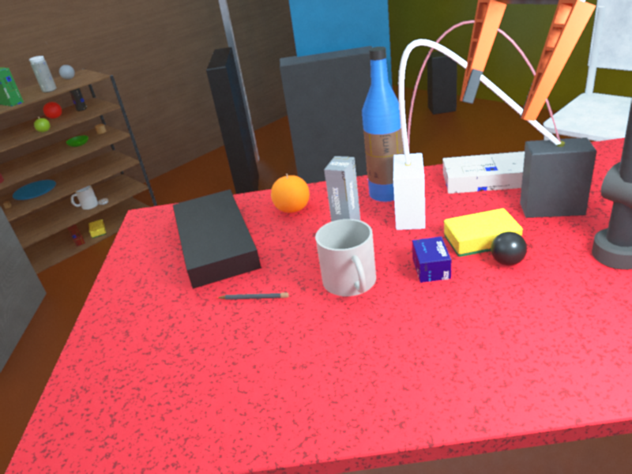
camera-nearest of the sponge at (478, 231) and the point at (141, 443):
the point at (141, 443)
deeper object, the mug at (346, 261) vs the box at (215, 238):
the box
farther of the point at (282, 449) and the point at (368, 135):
the point at (368, 135)
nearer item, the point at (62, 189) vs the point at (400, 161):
the point at (400, 161)
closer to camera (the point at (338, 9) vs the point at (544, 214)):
the point at (544, 214)
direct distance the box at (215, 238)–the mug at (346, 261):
28.5 centimetres
